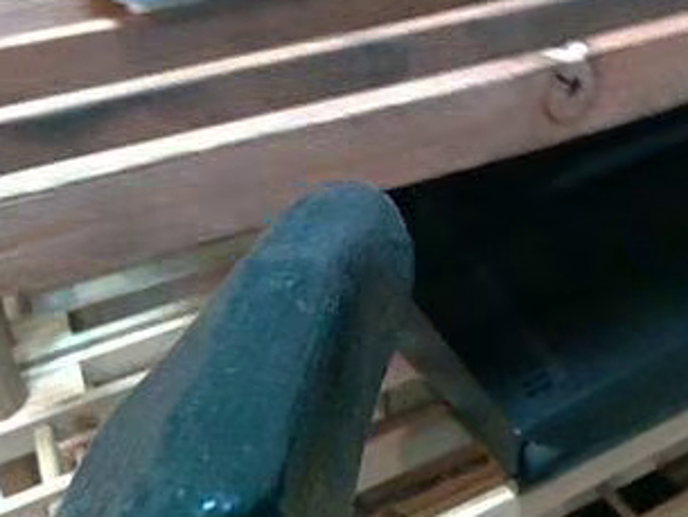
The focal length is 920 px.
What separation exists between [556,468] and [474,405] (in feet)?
0.120

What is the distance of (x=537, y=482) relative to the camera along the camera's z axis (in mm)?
326

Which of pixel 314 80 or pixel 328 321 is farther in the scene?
pixel 314 80

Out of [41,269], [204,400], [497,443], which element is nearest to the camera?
[204,400]

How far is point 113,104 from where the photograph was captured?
0.153 m

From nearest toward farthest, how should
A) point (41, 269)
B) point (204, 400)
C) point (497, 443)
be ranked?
point (204, 400) → point (41, 269) → point (497, 443)

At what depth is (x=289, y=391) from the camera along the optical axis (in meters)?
0.066

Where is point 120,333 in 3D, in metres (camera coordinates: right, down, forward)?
(-0.095, 0.031, 0.427)

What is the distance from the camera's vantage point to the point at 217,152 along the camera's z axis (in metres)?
0.140

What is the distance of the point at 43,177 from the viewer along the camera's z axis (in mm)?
135

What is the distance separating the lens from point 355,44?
0.162 metres

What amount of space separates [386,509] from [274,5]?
21.9 centimetres

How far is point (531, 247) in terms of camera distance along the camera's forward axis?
0.382 metres

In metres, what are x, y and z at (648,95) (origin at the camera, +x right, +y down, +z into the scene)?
(0.055, -0.029, 0.160)

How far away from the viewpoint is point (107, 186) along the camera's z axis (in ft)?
0.448

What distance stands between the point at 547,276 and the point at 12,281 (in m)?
0.264

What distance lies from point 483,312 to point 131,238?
23.4 cm

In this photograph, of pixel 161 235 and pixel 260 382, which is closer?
pixel 260 382

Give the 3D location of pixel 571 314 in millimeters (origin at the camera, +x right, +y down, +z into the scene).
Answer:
(88, 22, 351)

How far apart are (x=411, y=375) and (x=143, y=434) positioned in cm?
31.8

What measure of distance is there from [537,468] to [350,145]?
20.5 cm

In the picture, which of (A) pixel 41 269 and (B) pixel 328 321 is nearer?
(B) pixel 328 321

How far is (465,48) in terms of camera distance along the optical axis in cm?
16.8
